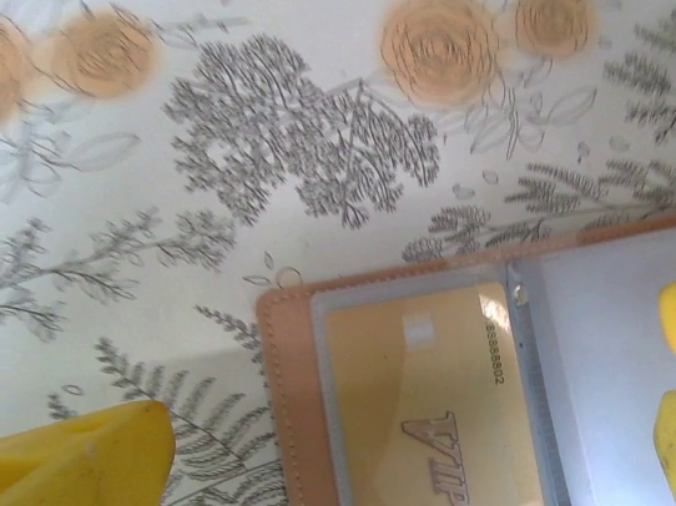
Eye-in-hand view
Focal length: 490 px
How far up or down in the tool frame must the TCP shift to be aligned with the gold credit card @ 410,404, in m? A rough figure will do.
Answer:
0.03 m down.
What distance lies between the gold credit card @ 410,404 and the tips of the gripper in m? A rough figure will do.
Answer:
0.05 m.
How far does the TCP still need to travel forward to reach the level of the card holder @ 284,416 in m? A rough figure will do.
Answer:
0.03 m.
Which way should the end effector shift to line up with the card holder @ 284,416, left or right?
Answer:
Left.
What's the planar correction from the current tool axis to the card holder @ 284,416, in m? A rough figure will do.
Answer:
0.04 m left / 0.03 m down.
